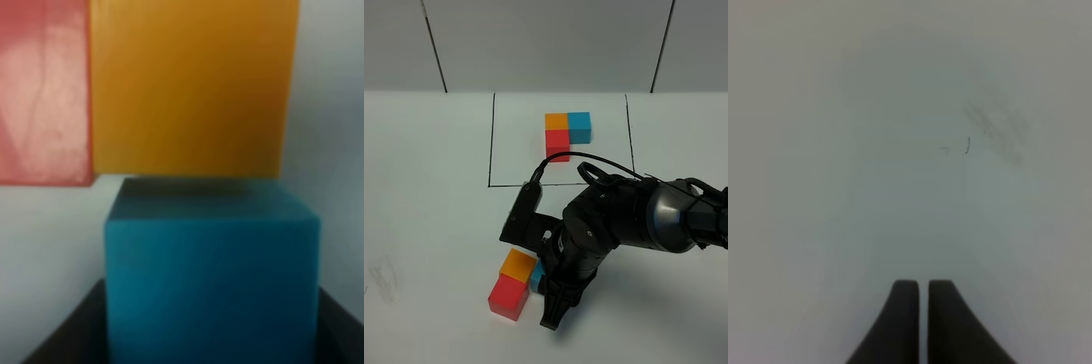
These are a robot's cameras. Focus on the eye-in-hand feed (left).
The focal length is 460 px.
- What's the camera's distance to the cyan-blue cube at (211, 266) in centimetres? Reply in plain English.
- Roughly 8.8 cm from the viewpoint.
- Now find how far the orange cube at (193, 87) is from point (137, 54). Use centimetres. Reply in plain English.
- It's about 1.3 cm.
- Estimate depth: the orange cube at (193, 87). Use centimetres. Reply in plain English.
- Roughly 9.2 cm.
